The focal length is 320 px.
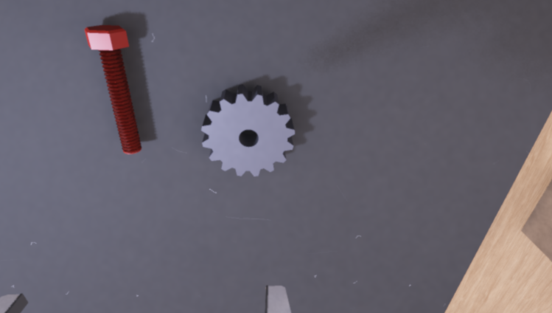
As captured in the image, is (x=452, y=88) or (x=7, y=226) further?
(x=7, y=226)

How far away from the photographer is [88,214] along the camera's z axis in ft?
0.839

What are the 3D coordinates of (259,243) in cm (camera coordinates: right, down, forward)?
(-1.5, 7.7, 28.4)

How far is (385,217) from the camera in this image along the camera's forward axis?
0.277 meters

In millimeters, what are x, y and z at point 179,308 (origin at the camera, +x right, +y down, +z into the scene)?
(-97, 154, 325)

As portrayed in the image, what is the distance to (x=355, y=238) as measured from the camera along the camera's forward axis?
288 millimetres

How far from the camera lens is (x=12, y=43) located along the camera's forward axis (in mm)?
189

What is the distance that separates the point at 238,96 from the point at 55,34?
0.357ft

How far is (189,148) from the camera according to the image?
0.757 feet

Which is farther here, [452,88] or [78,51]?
[452,88]

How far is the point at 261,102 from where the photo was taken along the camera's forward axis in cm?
19.6

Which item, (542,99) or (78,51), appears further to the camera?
(542,99)

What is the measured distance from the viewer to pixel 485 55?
0.207 meters

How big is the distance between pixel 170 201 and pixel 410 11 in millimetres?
214

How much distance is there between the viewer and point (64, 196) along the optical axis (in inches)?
9.67

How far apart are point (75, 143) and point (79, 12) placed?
8.7 centimetres

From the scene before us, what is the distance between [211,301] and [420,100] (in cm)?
26.9
